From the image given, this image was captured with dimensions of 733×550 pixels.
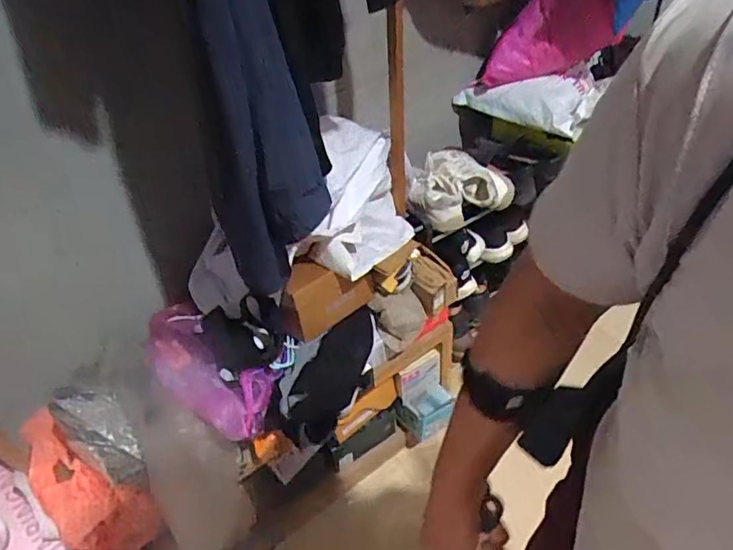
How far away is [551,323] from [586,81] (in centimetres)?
125.4

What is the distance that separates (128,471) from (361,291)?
1.740 feet

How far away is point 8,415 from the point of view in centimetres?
117.9

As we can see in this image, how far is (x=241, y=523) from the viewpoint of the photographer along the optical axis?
1263 mm

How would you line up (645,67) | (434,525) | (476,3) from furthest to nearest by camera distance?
(476,3) > (434,525) > (645,67)

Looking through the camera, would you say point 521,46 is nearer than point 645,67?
No

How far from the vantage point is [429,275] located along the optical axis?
46.51 inches

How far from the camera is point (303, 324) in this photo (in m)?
1.068

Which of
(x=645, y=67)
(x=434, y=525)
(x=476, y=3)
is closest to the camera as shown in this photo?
(x=645, y=67)

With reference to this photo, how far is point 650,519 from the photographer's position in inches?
11.56

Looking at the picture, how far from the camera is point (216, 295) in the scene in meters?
1.050

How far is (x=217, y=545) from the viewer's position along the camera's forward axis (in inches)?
49.63

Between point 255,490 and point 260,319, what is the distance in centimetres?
50.4

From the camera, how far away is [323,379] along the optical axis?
1020 mm

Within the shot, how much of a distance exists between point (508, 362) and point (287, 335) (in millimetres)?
687

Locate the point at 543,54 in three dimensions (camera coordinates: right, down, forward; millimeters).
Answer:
(473, -590, 1412)

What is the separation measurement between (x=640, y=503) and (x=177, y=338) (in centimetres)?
89.8

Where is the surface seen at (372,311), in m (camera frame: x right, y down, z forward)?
(0.012, 0.078, 1.136)

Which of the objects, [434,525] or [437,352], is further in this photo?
[437,352]

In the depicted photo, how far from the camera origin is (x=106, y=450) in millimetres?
893

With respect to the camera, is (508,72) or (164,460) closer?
(164,460)

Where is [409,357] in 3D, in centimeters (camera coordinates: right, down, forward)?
(10.2, 19.4, 124.0)

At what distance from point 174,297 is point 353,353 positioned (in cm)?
51.2
